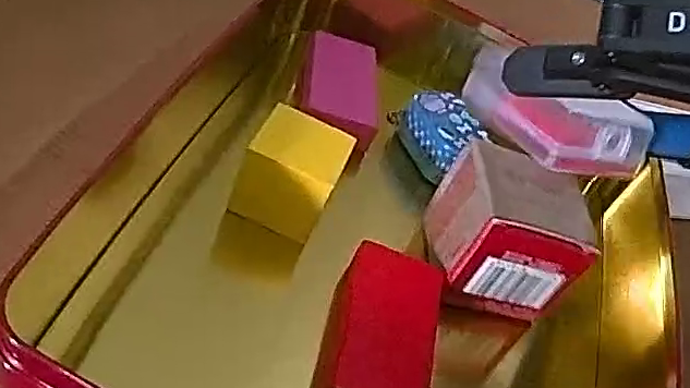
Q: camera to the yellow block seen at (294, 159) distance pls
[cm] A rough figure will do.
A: 20 cm
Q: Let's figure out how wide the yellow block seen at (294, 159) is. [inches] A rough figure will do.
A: 1 in
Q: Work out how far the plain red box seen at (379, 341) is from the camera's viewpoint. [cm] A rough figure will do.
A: 19 cm
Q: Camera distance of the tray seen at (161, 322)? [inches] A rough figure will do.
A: 8 in
